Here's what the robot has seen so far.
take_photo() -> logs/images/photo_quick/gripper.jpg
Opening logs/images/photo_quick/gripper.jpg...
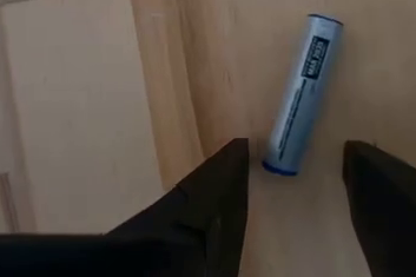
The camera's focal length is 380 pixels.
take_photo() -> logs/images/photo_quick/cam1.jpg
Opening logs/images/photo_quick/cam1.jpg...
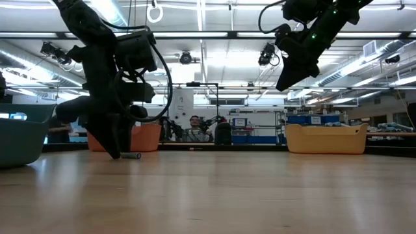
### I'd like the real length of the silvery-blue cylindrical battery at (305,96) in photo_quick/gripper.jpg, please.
roughly 42 millimetres

